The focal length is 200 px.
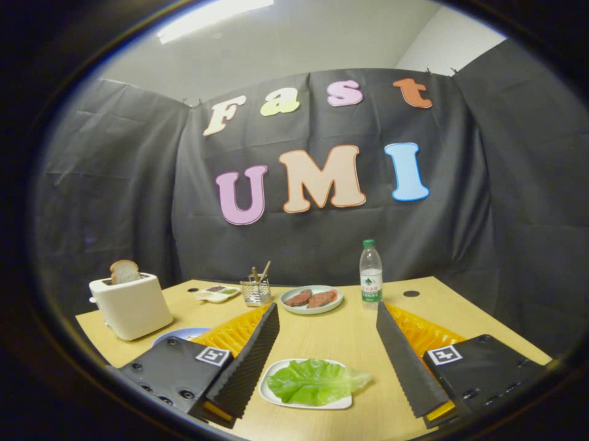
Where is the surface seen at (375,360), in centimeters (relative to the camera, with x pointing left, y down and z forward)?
(-13.7, 30.7, 26.9)

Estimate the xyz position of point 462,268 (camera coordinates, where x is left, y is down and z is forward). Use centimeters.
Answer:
(-73.1, 24.4, 63.5)

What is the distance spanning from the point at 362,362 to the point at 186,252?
110.3cm

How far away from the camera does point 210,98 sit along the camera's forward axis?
119.5 centimetres

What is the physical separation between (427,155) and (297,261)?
843 mm

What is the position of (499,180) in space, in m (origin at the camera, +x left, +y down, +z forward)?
(-0.902, -0.234, 0.534)

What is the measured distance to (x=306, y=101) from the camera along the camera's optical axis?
95.0 centimetres

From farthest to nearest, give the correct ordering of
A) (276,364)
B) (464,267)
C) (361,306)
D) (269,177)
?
(269,177) > (464,267) > (361,306) > (276,364)

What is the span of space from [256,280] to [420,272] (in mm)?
667

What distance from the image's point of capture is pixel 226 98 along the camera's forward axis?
1138mm

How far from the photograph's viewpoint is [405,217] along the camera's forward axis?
0.770 m

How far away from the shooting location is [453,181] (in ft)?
2.175

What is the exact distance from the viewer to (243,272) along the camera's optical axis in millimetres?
988

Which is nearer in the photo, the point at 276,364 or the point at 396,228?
the point at 276,364

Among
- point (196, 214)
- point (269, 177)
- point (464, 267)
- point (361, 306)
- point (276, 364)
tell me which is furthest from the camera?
point (196, 214)

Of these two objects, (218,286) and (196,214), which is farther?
(196,214)

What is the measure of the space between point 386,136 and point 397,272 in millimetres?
734

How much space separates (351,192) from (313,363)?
0.766m

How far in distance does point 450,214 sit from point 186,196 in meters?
1.387

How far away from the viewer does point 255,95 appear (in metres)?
1.063

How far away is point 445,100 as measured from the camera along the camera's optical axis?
67.4 centimetres

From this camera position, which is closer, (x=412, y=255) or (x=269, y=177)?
(x=412, y=255)

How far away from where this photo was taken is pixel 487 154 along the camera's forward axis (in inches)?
23.01
